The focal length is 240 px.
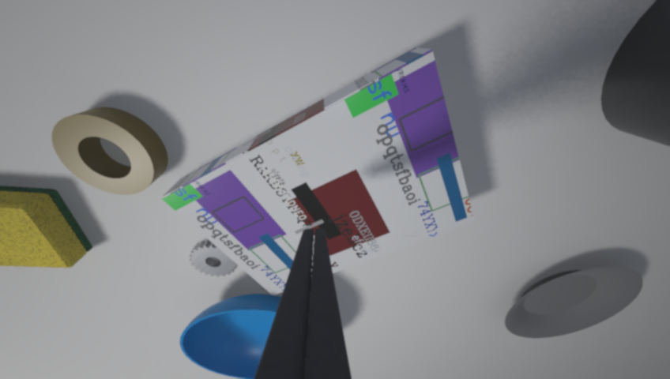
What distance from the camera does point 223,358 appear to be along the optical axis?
0.310 meters

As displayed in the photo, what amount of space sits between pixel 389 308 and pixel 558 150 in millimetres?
251

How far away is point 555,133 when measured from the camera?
188 mm

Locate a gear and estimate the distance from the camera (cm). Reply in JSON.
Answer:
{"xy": [208, 263], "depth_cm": 24.3}

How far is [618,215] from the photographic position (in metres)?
0.239

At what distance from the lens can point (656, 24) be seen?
140 mm

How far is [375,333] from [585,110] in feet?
1.135

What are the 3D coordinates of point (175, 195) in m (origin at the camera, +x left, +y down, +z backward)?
(0.115, 0.004, -0.171)

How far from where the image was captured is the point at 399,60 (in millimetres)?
145

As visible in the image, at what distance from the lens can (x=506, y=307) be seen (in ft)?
1.064

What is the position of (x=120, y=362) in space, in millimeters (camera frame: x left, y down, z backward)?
(332, 268, -366)

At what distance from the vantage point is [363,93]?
0.454 feet

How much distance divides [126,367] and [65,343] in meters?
0.094

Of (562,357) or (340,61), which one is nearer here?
(340,61)

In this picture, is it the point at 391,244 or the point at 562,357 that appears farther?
the point at 562,357

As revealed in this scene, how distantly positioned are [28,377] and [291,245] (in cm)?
54.9

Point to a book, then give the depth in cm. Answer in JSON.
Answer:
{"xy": [336, 177], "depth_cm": 16.8}

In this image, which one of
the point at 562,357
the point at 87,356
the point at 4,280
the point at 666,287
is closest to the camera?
the point at 4,280

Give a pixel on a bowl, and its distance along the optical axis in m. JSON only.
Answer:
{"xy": [231, 335], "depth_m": 0.315}

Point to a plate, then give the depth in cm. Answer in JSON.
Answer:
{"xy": [573, 301], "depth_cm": 31.5}

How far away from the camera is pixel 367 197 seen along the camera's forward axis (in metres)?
0.179
